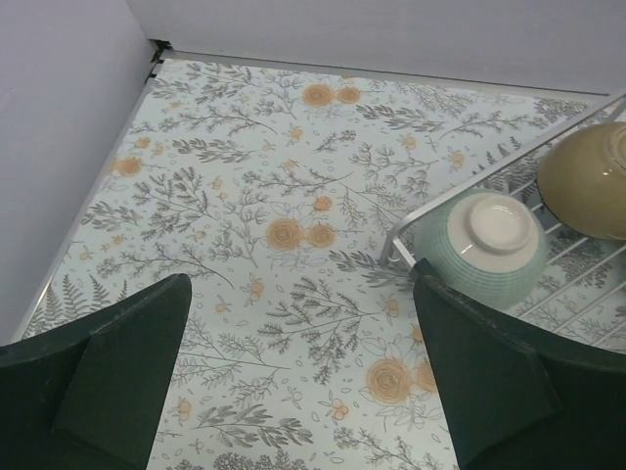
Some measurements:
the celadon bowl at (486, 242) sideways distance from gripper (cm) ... right by 13.8
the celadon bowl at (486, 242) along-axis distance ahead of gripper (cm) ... 10.2
